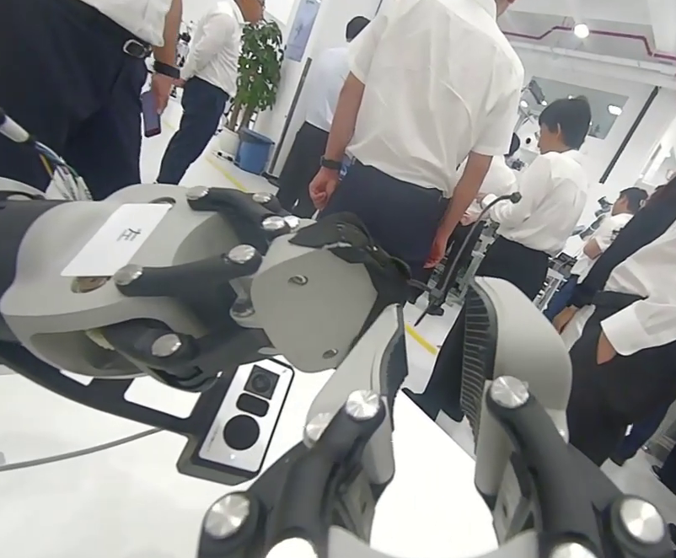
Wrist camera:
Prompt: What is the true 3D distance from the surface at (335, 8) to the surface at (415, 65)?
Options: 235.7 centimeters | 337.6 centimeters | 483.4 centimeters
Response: 483.4 centimeters

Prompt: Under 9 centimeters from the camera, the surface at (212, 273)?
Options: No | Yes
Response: No

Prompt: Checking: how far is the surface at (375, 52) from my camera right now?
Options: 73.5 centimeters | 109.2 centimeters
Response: 109.2 centimeters

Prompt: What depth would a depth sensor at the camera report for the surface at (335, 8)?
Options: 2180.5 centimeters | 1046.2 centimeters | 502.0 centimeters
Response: 502.0 centimeters

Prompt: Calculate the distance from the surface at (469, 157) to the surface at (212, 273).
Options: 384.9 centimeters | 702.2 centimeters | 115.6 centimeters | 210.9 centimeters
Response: 115.6 centimeters

